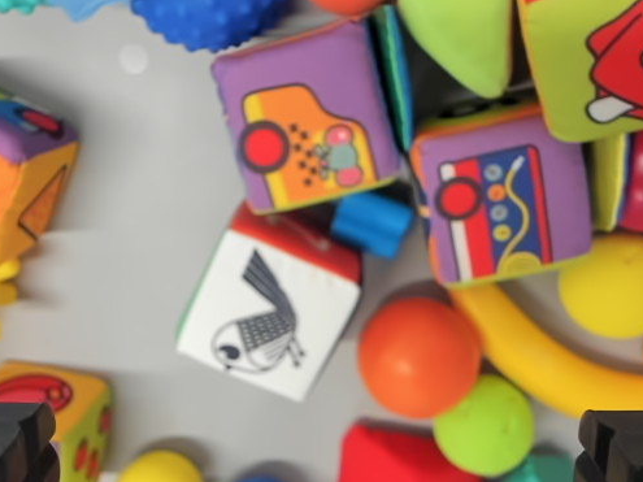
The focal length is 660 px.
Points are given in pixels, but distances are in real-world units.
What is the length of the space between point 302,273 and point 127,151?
14.3cm

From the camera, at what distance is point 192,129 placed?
0.40 metres

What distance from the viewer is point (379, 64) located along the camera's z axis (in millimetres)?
330

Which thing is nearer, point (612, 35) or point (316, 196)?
point (612, 35)

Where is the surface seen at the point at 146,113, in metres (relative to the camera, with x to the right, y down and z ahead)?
(-0.104, -0.076, 0.394)

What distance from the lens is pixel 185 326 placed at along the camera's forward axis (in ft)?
1.14

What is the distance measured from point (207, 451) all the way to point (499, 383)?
205 millimetres

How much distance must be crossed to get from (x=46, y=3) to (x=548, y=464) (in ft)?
1.31

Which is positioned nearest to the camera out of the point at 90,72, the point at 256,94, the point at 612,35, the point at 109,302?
the point at 612,35

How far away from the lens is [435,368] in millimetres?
365

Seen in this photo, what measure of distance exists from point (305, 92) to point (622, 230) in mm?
197

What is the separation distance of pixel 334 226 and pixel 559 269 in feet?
0.48

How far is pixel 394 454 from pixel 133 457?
0.604ft

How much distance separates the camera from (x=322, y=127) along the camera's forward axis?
315 mm

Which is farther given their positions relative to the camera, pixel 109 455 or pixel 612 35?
pixel 109 455

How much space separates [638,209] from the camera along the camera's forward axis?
0.34 meters

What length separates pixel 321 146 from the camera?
0.32 meters

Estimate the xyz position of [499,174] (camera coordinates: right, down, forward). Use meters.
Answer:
(0.087, -0.032, 0.320)

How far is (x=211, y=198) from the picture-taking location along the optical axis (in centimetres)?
40.7

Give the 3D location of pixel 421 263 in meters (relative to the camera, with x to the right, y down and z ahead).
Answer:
(0.062, 0.014, 0.409)

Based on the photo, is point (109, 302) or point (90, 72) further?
point (109, 302)

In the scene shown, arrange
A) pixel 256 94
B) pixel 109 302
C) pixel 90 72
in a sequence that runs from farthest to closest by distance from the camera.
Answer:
pixel 109 302
pixel 90 72
pixel 256 94

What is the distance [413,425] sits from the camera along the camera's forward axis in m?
0.44
